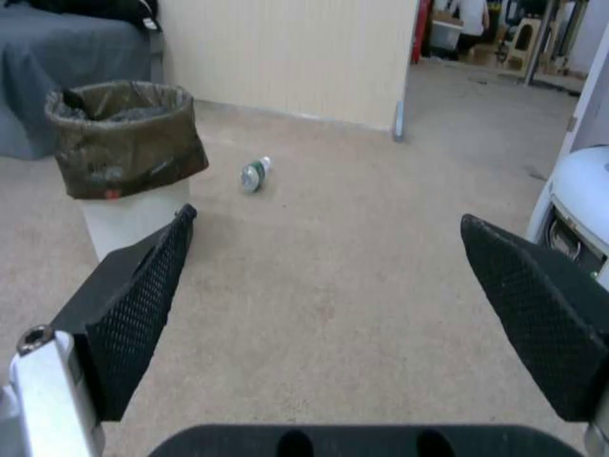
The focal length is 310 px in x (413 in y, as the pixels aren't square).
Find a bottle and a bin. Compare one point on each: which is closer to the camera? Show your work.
Bottle: pixel (255, 175), depth ≈ 91.0 cm
Bin: pixel (124, 161), depth ≈ 51.1 cm
Depths: 51.1 < 91.0
Closer to the camera: bin
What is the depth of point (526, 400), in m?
0.488
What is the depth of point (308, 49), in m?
1.433
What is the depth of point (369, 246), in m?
0.770
